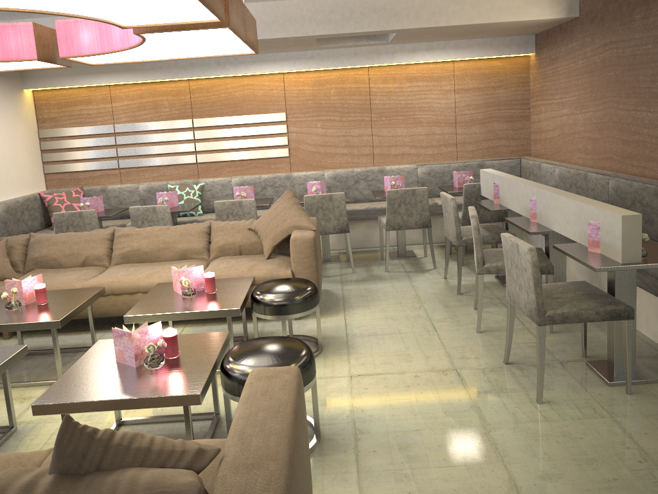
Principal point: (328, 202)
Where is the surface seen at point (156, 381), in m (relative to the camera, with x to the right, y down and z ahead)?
(-0.70, 0.73, 2.32)

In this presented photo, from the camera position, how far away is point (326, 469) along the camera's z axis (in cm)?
234

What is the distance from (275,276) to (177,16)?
2.08 metres

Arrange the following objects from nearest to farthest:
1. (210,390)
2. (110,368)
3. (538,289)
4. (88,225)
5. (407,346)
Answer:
(110,368) → (538,289) → (210,390) → (407,346) → (88,225)

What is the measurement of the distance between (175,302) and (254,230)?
3.91 ft

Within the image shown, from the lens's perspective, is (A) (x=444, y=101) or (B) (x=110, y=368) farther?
(A) (x=444, y=101)

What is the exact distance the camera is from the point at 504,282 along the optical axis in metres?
4.59

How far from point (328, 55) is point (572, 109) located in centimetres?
256

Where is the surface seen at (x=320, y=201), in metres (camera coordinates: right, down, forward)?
(-0.07, -0.01, 5.13)

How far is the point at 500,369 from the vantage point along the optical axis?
3.12 metres

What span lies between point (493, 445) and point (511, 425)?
7.5 inches

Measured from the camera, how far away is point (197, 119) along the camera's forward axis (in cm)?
649

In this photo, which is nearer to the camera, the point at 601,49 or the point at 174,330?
the point at 174,330

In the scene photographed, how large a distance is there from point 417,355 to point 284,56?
3.92 m

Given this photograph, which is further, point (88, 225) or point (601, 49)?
point (88, 225)

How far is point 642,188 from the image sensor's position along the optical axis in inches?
155

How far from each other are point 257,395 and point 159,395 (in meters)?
0.70

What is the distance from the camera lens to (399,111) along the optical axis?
6.49m

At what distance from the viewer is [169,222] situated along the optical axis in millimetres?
5160

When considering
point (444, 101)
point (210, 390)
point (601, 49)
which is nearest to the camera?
point (210, 390)

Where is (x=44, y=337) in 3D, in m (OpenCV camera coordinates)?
(-2.07, 0.98, 4.13)

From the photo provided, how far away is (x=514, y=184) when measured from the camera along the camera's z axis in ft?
13.7

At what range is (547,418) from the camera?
260 centimetres
